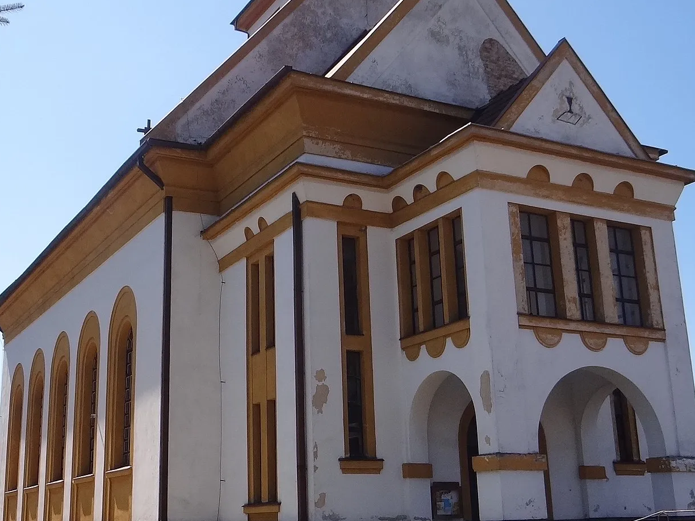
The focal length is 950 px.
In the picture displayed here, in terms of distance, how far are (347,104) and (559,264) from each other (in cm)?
462

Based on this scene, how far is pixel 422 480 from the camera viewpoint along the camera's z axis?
15.2m

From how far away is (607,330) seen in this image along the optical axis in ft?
49.0

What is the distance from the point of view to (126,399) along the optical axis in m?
20.9

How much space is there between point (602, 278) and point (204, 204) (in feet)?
26.2

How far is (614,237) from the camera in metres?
16.0

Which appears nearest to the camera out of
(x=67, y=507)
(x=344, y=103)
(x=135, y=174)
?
(x=344, y=103)

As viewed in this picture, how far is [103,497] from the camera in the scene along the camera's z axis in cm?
2051

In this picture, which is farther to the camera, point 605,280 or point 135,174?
point 135,174

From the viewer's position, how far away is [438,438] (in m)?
15.8

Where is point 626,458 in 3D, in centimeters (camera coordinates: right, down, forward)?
(493, 351, 1692)

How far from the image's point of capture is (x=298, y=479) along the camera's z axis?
14.7 meters

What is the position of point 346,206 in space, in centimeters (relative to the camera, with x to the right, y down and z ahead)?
(-2, -92, 1597)

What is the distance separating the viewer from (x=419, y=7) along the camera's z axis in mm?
18165

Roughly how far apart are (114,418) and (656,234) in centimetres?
1206

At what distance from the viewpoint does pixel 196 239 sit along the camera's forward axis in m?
18.7

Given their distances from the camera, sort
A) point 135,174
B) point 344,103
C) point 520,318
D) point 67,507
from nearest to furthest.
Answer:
point 520,318
point 344,103
point 135,174
point 67,507

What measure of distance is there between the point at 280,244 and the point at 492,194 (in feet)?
12.7

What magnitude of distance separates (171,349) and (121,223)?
4705 millimetres

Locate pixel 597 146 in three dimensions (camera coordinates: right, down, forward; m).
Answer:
(4.21, -1.92, 16.02)

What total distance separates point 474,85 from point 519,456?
8.28m

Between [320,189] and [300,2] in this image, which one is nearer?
[320,189]
